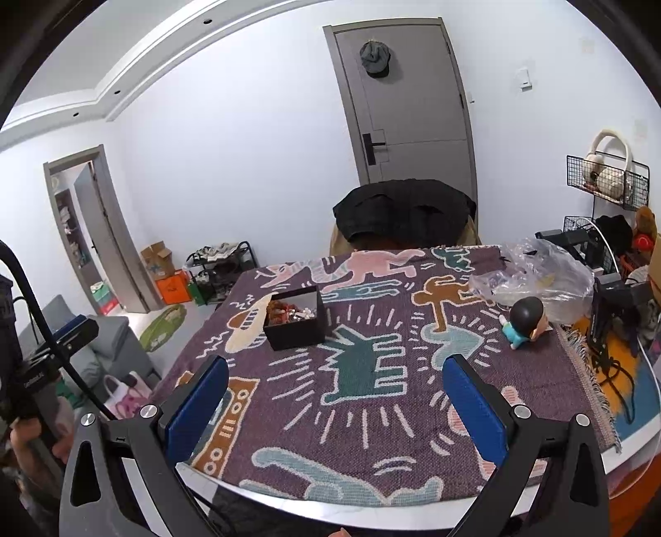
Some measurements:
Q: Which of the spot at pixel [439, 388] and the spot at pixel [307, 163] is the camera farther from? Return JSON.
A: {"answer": "spot at pixel [307, 163]"}
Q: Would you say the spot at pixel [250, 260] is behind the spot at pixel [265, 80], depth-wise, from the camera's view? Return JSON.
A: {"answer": true}
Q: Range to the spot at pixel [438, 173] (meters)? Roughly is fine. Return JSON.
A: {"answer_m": 1.6}
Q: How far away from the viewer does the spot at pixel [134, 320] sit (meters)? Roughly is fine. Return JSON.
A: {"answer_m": 2.4}
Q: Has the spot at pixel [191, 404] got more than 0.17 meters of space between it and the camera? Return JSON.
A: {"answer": false}
